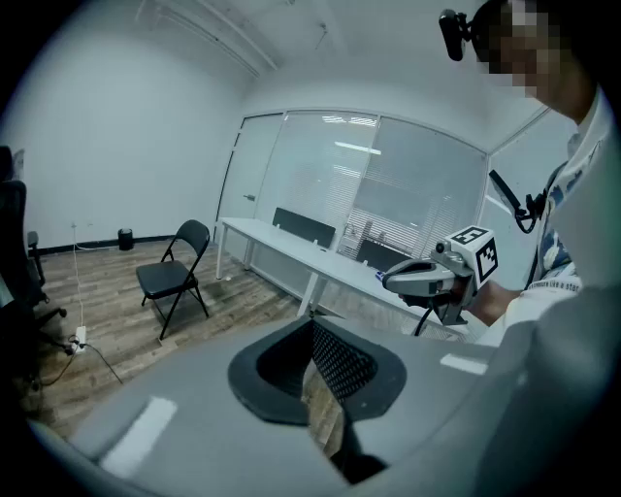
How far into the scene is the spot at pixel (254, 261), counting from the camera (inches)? Looks like 82 in.
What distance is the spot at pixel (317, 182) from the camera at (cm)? The depth is 159 cm.
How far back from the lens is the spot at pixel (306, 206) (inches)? Estimated at 66 in.
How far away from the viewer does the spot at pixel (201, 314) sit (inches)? Estimated at 42 in.
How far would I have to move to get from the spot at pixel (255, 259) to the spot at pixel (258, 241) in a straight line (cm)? My estimate is 96 cm.
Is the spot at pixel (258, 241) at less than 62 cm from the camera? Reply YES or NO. NO
